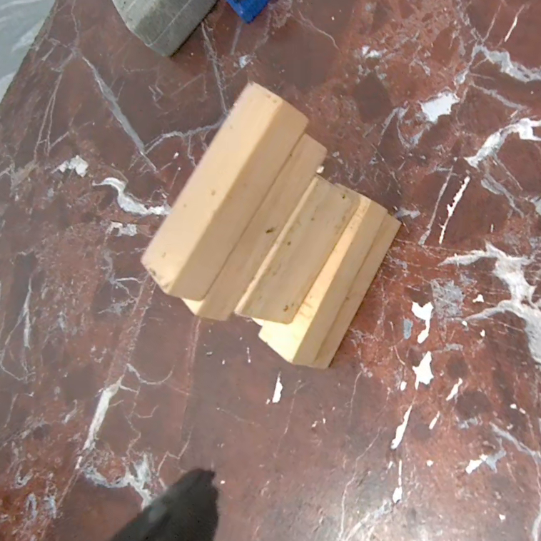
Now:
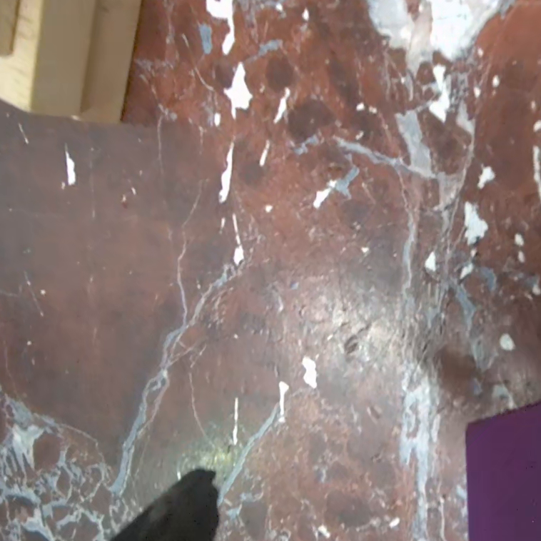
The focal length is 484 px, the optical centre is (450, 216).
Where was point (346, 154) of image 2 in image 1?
[497, 438]
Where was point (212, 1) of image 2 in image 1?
[417, 306]
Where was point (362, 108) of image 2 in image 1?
[514, 407]
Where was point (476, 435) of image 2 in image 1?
out of view
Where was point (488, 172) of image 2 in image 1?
out of view
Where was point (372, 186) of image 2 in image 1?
[515, 468]
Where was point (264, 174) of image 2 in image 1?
[431, 436]
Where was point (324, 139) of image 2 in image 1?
[482, 422]
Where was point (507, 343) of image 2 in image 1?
out of view
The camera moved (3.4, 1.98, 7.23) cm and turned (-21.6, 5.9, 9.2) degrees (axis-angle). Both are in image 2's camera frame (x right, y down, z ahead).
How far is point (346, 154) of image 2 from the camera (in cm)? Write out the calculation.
Same point in image 1: (497, 438)
Lens distortion: small, but non-square pixels can throw off triangulation
Depth: about 13.6 cm
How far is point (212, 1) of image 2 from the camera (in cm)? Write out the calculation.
Same point in image 1: (417, 306)
Lens distortion: small, but non-square pixels can throw off triangulation
Depth: about 14.8 cm
